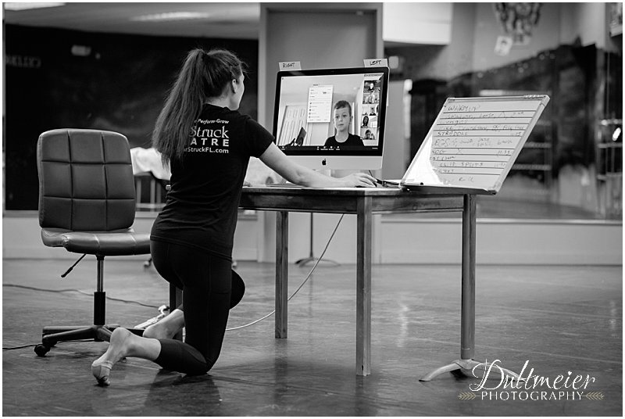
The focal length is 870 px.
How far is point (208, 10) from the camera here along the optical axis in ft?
28.3

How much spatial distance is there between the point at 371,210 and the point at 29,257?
18.6 feet

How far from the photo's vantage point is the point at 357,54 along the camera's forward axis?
26.5ft

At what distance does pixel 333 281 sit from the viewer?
6824 millimetres

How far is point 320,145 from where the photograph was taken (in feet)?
13.6

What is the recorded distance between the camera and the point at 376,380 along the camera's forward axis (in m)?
3.51

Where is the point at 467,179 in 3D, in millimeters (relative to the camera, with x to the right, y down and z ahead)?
(609, -118, 3420)

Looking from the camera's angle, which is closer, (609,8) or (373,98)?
(373,98)

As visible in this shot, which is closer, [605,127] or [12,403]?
[12,403]

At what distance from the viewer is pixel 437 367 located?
12.2ft

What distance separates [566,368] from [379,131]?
133cm

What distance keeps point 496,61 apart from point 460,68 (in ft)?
1.20

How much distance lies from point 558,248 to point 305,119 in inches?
190

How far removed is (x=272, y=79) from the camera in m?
8.09

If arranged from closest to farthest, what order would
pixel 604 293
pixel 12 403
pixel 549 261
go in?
1. pixel 12 403
2. pixel 604 293
3. pixel 549 261

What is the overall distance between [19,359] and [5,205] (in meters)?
5.02

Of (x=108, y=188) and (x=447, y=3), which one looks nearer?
(x=108, y=188)

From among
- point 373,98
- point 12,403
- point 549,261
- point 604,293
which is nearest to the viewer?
point 12,403

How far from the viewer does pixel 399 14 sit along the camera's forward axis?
328 inches

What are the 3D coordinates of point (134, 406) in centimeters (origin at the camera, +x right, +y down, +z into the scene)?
(-63, 70, 307)

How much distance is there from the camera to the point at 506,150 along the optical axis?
339cm

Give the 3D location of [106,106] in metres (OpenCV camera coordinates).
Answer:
(-2.06, -1.03, 8.70)

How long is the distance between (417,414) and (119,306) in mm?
2920
